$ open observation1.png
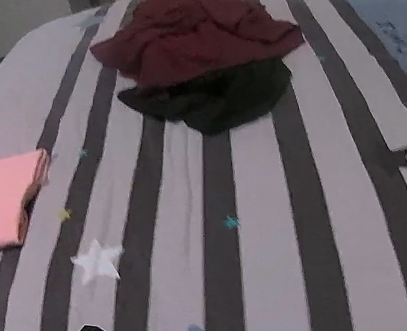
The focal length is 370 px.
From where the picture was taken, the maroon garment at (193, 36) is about 63.9 centimetres away.
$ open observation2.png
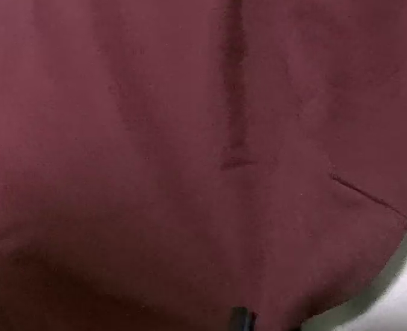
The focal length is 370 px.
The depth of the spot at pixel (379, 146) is 11.2 centimetres.
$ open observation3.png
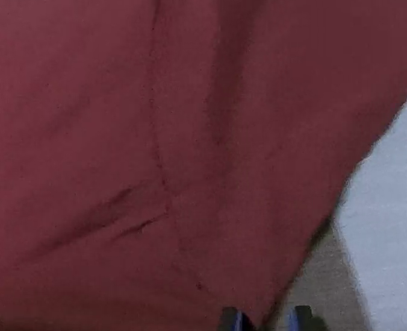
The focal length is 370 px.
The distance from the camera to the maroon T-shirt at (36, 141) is 18.4 centimetres.
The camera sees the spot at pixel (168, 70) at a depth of 17.4 centimetres.
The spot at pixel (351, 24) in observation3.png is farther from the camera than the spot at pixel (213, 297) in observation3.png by 3.7 centimetres.
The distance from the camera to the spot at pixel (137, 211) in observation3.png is 14.7 centimetres.
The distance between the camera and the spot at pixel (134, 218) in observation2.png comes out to 13.4 centimetres.
